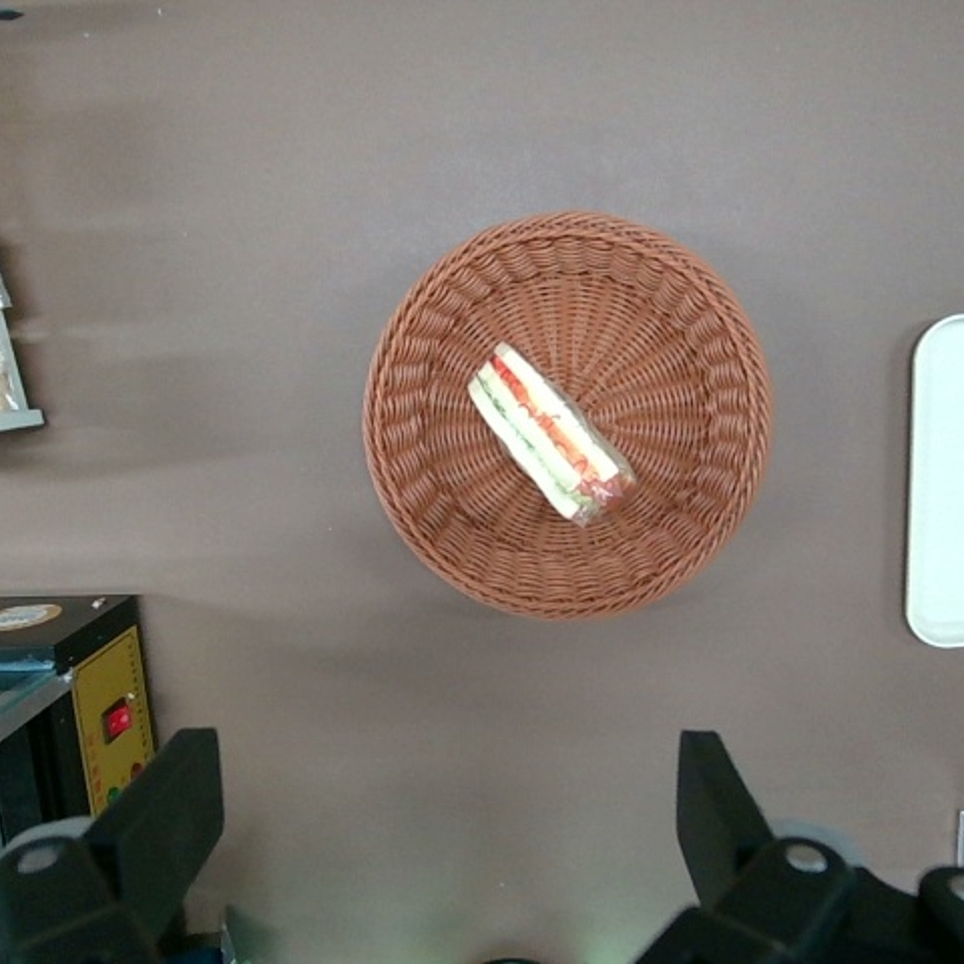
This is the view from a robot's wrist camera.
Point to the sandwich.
<555, 436>
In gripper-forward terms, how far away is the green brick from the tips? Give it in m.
I don't see any green brick in this image.
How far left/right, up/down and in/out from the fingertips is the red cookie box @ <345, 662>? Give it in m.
I can't tell, because I don't see any red cookie box.
